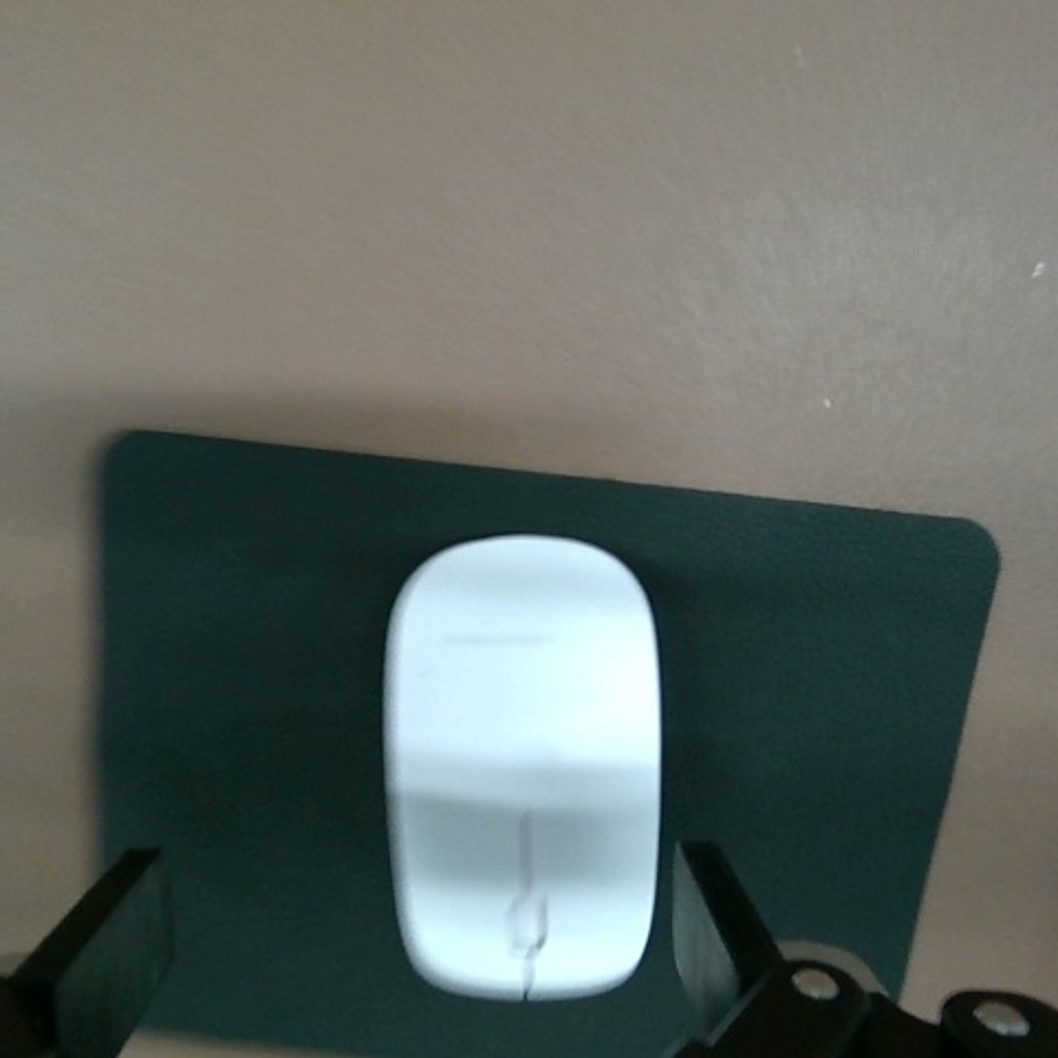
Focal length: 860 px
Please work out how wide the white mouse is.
6.0 centimetres
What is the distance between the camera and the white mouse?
18.2 centimetres
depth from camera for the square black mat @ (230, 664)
20.4 centimetres
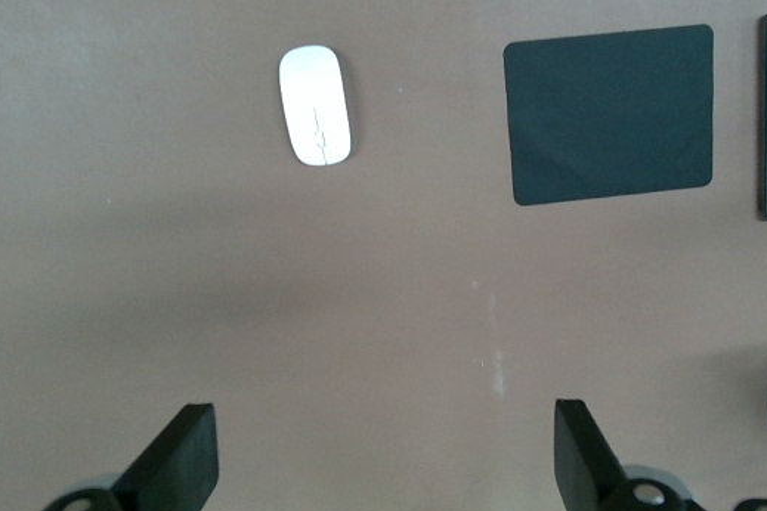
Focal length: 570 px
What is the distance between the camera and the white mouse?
54.4 centimetres
